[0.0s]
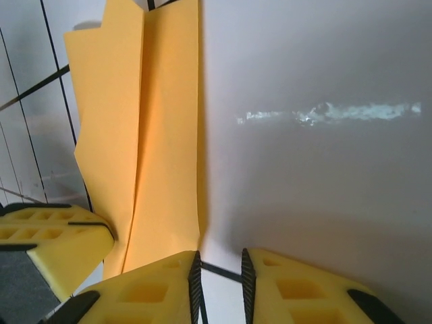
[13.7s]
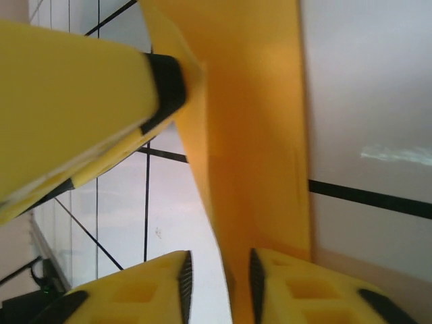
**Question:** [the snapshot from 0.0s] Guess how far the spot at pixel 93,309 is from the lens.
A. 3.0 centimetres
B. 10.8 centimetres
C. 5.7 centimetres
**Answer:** C

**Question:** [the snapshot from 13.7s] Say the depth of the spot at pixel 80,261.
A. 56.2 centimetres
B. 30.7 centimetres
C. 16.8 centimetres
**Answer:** B

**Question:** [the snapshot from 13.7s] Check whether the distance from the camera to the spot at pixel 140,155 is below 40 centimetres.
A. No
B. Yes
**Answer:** B

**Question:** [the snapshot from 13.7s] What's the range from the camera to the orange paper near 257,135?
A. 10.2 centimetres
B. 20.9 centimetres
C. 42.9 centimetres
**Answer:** A

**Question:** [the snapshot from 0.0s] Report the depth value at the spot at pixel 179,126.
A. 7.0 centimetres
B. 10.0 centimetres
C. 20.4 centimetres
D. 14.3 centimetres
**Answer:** B

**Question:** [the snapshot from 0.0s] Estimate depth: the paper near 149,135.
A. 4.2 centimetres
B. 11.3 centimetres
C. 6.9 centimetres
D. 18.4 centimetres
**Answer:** B

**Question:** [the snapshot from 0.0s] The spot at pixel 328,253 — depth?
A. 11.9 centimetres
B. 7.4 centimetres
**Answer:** B

